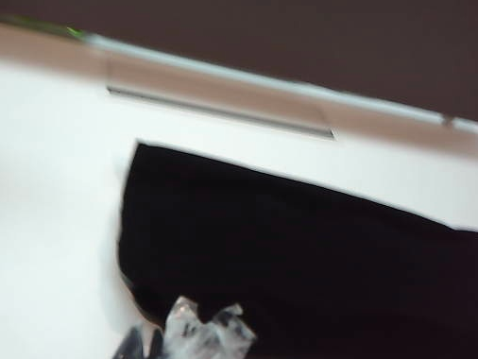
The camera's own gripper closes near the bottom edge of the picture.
- Is the black cloth at pixel (349, 282) found on the right side of the jaws from the camera's view?
= Yep.
- How far is it, along the gripper's heading, from the fingertips to the black cloth at pixel (349, 282)? Answer in cm. Number only.
= 26.9
